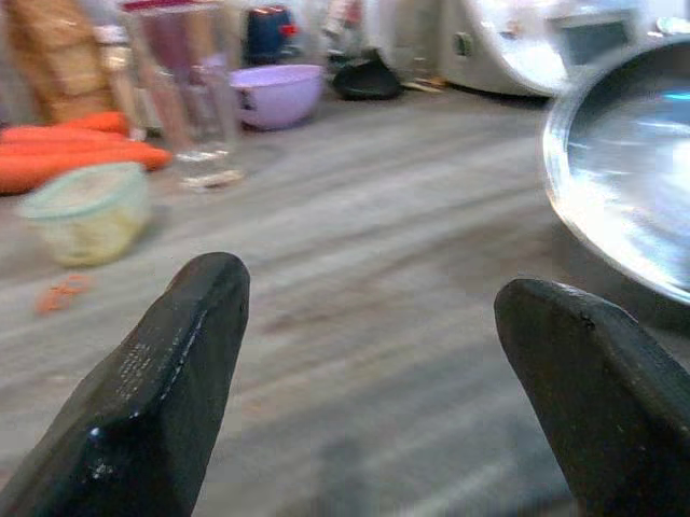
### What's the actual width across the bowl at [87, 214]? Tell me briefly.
The width of the bowl at [87, 214] is 3.0 in.

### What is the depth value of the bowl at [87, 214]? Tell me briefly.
The camera is separated from the bowl at [87, 214] by 10.7 in.

